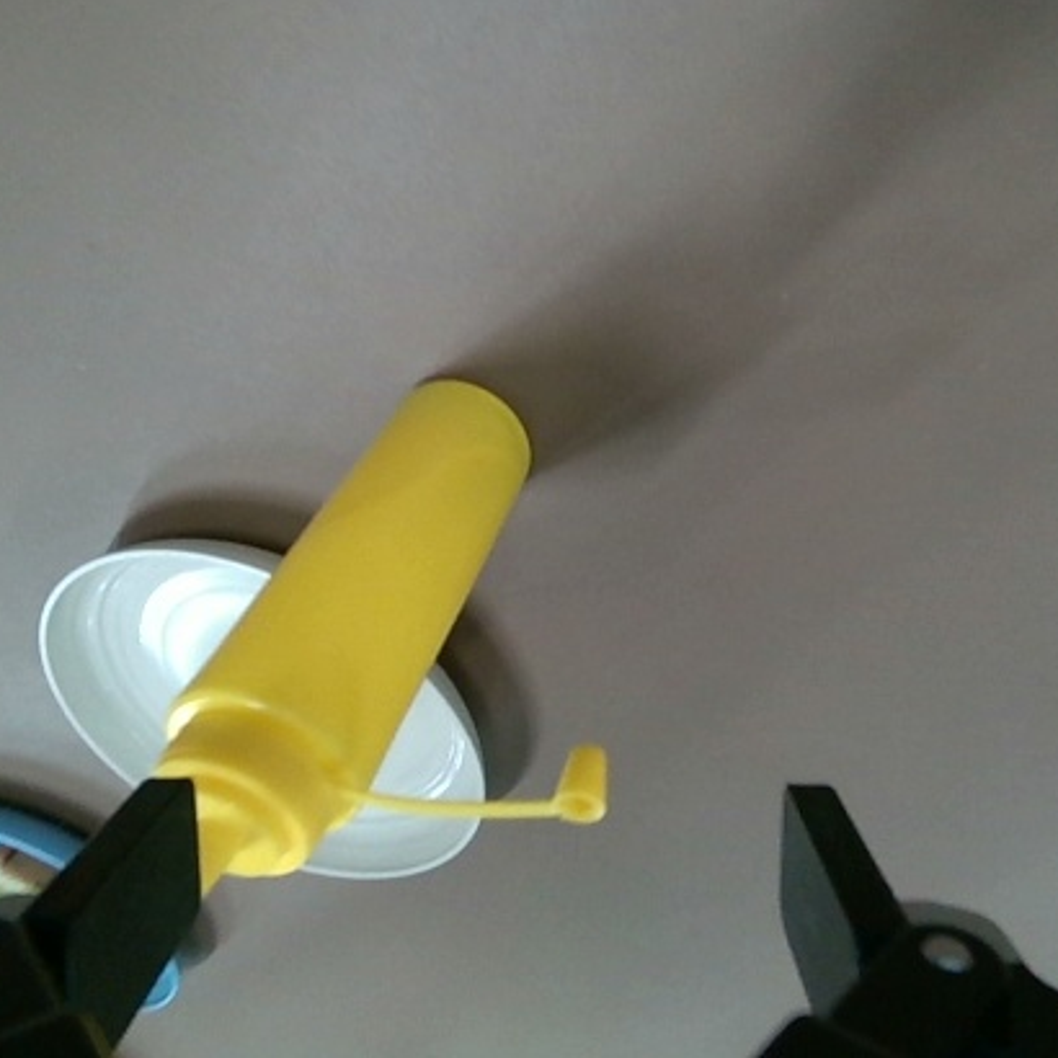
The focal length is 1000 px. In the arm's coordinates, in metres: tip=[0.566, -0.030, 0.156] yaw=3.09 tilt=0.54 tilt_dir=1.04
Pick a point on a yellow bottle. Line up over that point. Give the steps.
Yellow bottle: pixel (287, 721)
Spot straight below the gripper: (669, 346)
Error right in the image ≈ -0.060 m
Error up in the image ≈ -0.030 m
Image right, in the arm's axes = (cos(yaw), sin(yaw)) = (cos(3.09), sin(3.09)) = (-0.999, 0.052)
Image up, in the arm's axes = (-sin(yaw), cos(yaw)) = (-0.052, -0.999)
Move = error right · image right + error up · image up = -0.060 · (-0.999, 0.052) + (-0.030) · (-0.052, -0.999) = (0.061, 0.027) m
Goal = tip + move = (0.566, -0.030) + (0.061, 0.027) = (0.627, -0.003) m
Length of the move = √(0.061² + 0.027²) = 0.067 m
Lined up before the move (within 0.02 m)? 0.067 ≥ 0.02, so no
